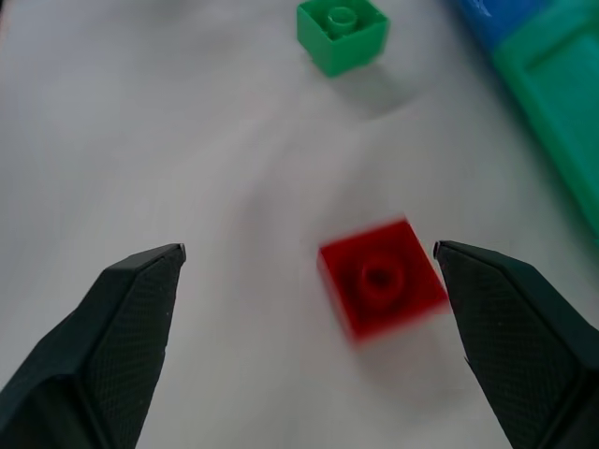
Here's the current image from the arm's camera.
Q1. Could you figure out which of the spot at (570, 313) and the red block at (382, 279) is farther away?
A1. The red block at (382, 279) is deeper.

